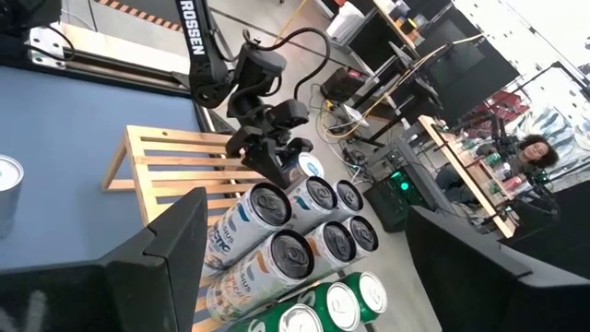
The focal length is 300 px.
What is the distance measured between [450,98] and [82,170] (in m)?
3.473

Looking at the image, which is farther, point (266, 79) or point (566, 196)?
point (566, 196)

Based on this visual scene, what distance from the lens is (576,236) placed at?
3.146m

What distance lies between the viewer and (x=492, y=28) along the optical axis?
3.625 metres

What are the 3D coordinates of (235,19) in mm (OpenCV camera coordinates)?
(-697, -1615, 3238)

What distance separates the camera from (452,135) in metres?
2.886

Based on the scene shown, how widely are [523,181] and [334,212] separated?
2757 mm

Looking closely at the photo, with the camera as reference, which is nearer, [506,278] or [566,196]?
[506,278]

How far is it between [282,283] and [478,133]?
130.77 inches

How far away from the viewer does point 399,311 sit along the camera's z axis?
2.155m

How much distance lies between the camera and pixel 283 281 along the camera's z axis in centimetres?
28.5

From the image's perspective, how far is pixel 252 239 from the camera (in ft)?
1.042

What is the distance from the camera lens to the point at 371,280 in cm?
40.7

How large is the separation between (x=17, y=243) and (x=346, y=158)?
2846 millimetres

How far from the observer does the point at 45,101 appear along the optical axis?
0.549m

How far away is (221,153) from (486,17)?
14.387 ft

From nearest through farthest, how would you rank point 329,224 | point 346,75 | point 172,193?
point 329,224 → point 172,193 → point 346,75

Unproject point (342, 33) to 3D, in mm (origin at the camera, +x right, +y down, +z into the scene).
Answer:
(749, -2317, 5138)

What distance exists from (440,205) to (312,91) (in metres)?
1.872

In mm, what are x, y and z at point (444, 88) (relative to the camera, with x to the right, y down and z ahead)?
(1504, -810, 3058)

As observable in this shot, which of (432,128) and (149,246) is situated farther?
(432,128)

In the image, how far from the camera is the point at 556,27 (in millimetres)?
3289

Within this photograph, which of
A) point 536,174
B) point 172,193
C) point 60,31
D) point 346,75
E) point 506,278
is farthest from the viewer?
point 346,75
